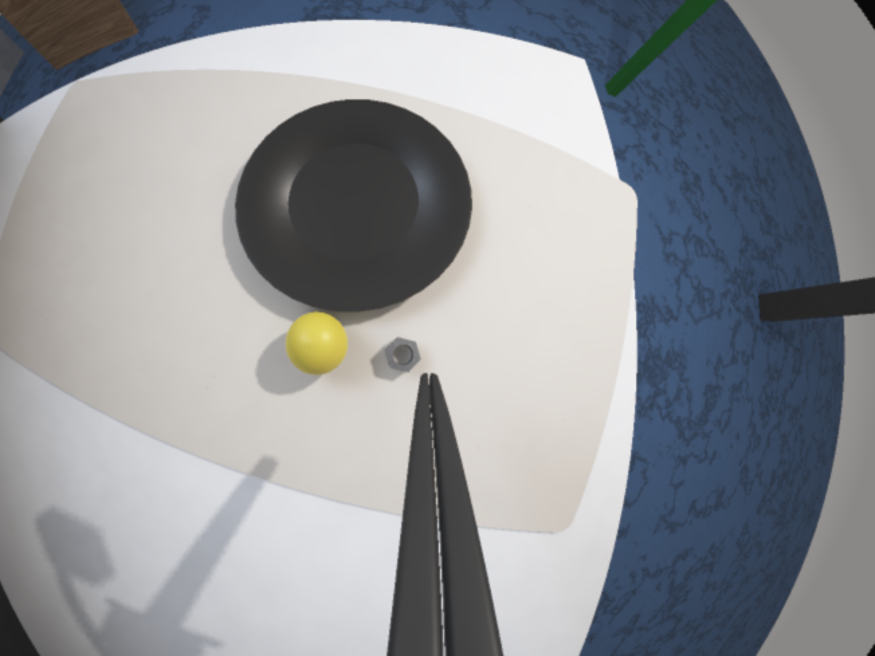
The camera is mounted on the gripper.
- What's the forward offset of the ball from the fingertips along the tool axis? (in cm)
= 4.7
- What left-right shift would put the TCP in line with the spot at pixel (x=364, y=132)? (in cm) Use signs: + is left.
= 3.7
- Would a 14 centimetres advance of the TCP along its approach vector fall short of the nut?
= no
